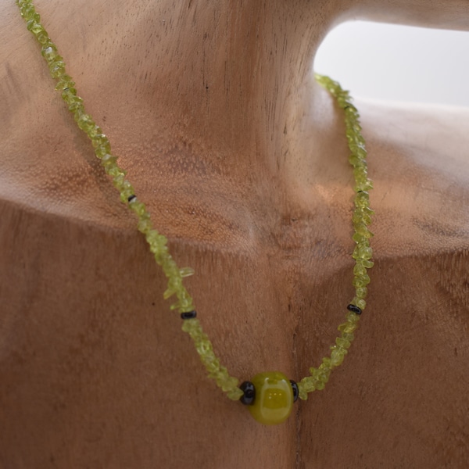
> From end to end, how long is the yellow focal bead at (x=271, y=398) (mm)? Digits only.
15
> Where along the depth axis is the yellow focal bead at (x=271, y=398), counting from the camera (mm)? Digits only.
290
